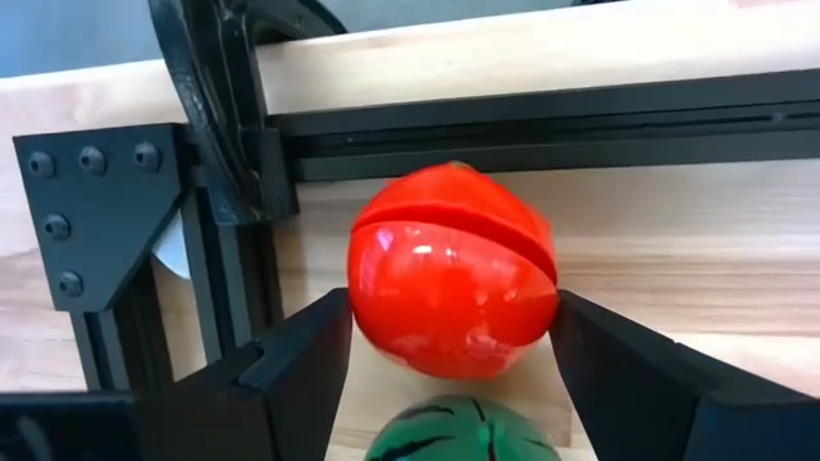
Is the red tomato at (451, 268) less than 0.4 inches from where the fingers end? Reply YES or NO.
NO
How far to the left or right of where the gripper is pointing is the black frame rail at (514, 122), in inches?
right: 0.6
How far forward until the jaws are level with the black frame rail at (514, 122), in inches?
0.6
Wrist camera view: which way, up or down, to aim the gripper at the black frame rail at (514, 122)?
up
